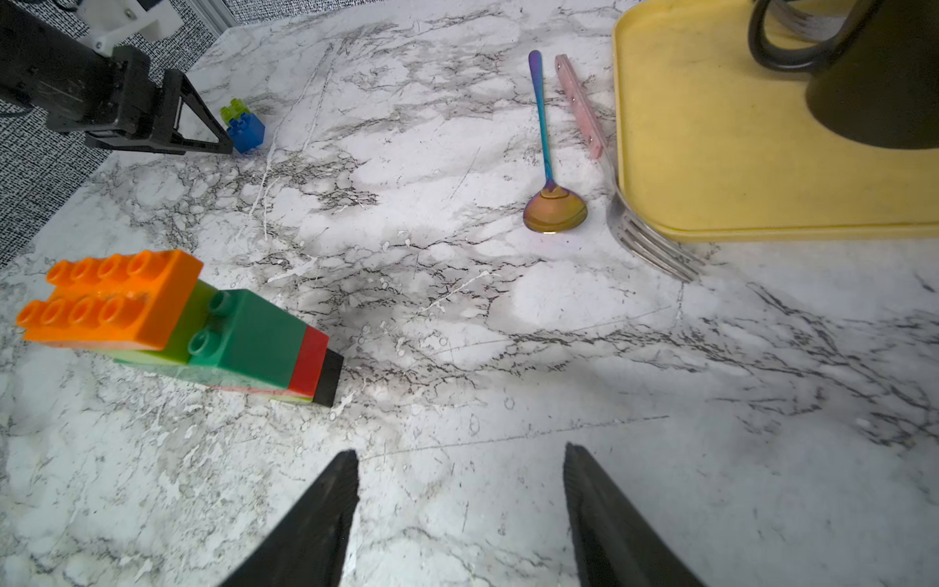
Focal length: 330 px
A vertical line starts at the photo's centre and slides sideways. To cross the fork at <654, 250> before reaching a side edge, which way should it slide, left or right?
Right.
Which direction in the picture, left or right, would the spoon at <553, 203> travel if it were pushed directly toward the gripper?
Left.
